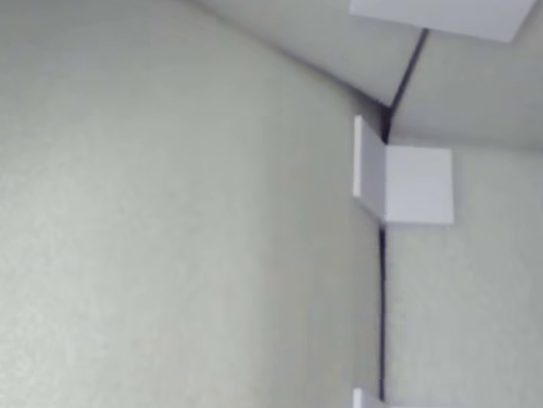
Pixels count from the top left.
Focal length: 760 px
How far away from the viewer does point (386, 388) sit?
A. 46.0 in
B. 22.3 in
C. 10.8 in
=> B.
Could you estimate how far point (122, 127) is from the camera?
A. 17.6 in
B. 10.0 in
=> A.
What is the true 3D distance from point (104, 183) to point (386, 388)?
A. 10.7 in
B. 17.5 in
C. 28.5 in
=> A.
